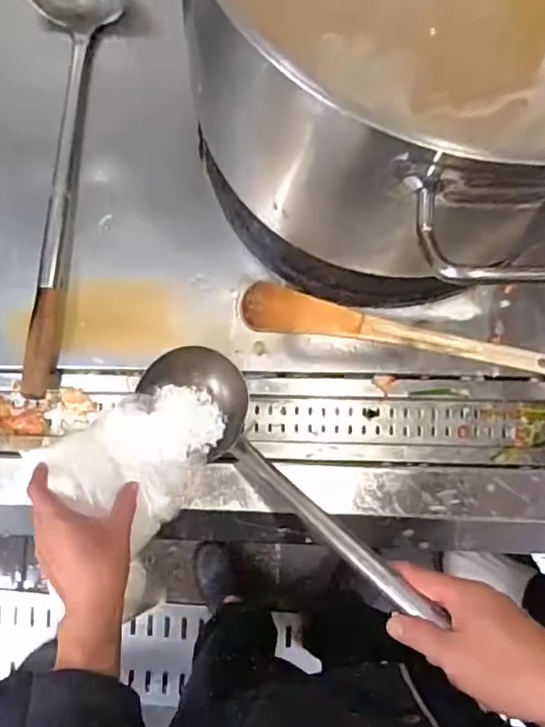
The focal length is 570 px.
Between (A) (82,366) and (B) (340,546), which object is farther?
(A) (82,366)

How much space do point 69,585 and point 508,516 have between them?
1.424ft

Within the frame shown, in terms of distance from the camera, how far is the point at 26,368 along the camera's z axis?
0.595 meters

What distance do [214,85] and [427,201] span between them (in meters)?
0.201

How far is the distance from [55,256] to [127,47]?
0.250 m

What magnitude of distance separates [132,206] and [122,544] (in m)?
0.387

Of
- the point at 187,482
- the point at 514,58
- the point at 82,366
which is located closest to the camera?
the point at 514,58

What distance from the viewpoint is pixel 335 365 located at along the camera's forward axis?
2.157 feet

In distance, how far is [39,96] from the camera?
70.8 centimetres

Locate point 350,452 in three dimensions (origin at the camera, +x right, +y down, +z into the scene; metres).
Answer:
(0.085, 0.103, 0.648)

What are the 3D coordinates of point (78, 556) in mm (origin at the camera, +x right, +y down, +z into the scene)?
(-161, 160, 438)

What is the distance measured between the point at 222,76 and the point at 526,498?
47.1 centimetres

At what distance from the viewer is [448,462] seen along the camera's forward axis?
0.651m

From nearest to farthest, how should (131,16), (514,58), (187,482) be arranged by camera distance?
(514,58)
(187,482)
(131,16)

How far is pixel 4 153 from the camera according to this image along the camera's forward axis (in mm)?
674

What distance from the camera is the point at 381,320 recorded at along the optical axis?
2.145ft

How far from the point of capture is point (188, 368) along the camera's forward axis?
597mm

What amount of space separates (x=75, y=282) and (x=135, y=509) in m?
0.267

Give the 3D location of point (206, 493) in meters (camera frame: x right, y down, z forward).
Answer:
(-0.069, 0.136, 0.577)

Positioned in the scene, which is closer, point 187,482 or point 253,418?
point 187,482

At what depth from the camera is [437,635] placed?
1.283ft

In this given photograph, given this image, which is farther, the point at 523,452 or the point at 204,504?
the point at 523,452

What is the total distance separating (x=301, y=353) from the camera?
655 mm
